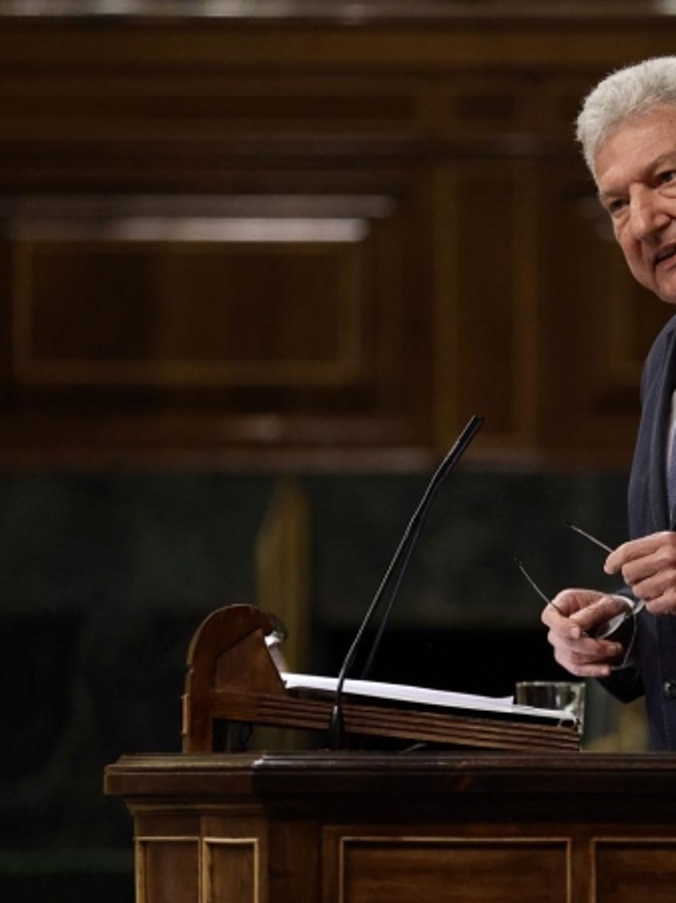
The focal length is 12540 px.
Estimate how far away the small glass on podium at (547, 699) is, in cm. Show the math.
Opposite edges: (514, 702), (586, 702)
Real size ≈ 7.0 cm
Size in pixels = 586 − 514 = 72 px
Depth = focal length × real size ÷ size in pixels = 12540 × 7.0 ÷ 72 = 1219.2 cm
